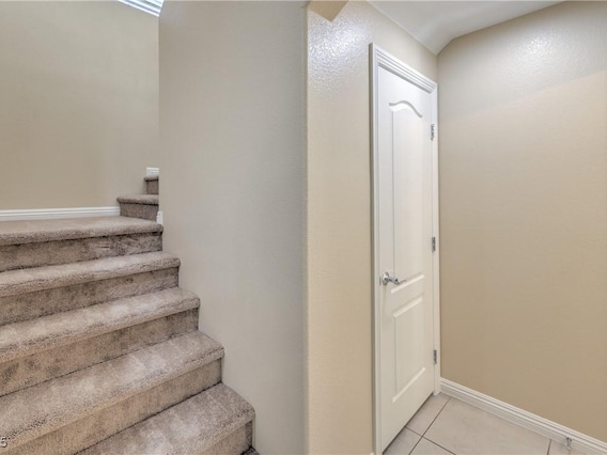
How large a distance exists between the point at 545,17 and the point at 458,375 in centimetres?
217

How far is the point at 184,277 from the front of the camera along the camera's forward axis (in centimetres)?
184

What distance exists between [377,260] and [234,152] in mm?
852

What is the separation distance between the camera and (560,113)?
1.72 m

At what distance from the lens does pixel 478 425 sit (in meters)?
1.90

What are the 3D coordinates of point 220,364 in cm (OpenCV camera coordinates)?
(-43, 71, 159)

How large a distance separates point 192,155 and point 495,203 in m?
1.82

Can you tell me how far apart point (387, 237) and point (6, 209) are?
2.89 metres

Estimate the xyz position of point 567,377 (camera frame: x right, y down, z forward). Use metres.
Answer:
(1.44, 0.82, 1.77)

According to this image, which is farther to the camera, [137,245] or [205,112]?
[137,245]

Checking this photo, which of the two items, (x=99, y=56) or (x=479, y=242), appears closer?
(x=479, y=242)

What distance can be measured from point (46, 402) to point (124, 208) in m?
1.89

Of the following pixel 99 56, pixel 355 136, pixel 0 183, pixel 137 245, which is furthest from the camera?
pixel 99 56

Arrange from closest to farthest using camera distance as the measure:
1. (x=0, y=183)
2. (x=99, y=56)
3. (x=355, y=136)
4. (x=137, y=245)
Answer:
1. (x=355, y=136)
2. (x=137, y=245)
3. (x=0, y=183)
4. (x=99, y=56)

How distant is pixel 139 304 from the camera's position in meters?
1.57

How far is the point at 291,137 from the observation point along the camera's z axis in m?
1.19

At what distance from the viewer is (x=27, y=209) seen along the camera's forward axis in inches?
96.1

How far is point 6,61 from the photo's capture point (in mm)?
2303

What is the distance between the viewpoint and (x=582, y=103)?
1659 mm

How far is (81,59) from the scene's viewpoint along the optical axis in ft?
8.70

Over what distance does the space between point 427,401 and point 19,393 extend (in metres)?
2.21

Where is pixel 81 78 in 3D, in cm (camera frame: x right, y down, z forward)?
(-197, -132, 265)

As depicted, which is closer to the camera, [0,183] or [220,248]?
[220,248]
